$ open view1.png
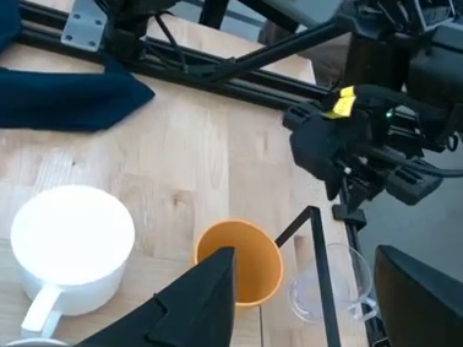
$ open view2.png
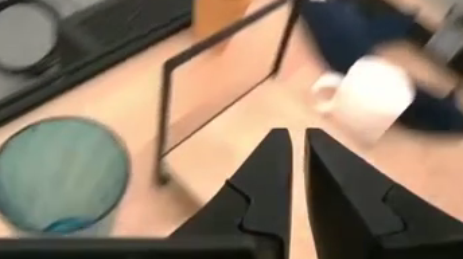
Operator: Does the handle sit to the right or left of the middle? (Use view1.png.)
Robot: left
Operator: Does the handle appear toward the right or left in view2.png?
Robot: right
